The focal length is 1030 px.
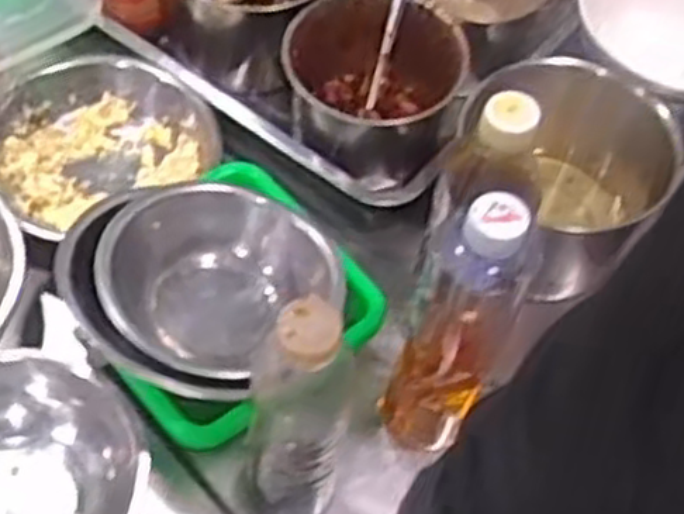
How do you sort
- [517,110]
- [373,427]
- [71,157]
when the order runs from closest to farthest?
[517,110], [373,427], [71,157]

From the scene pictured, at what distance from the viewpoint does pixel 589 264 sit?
78.9 cm

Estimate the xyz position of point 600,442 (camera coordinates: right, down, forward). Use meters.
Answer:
(0.077, 0.056, 0.312)

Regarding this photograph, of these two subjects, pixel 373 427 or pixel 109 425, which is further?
pixel 373 427

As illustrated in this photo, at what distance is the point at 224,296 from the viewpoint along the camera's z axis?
73.7cm

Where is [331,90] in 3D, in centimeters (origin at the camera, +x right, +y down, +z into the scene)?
(-1.0, -14.4, 91.8)

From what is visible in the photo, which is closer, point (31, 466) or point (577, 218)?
point (31, 466)

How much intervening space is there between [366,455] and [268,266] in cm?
15.2

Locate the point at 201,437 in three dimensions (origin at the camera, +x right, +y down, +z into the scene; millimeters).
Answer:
(-90, 115, 652)

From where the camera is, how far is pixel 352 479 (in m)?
0.725

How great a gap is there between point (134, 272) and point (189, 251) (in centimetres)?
4.9

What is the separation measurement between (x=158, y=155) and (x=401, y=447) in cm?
31.7

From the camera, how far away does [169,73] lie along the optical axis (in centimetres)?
84.8

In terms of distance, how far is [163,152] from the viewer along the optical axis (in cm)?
85.5

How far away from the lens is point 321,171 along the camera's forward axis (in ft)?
2.694

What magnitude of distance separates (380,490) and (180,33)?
1.451 feet

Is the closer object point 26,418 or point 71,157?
point 26,418

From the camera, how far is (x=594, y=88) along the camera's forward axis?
816 mm

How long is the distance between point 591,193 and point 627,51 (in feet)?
0.399

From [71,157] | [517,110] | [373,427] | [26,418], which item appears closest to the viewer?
[517,110]

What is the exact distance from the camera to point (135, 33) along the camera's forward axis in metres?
0.875

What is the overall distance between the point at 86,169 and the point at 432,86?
0.992 feet

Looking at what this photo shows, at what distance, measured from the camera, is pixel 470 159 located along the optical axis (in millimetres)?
661
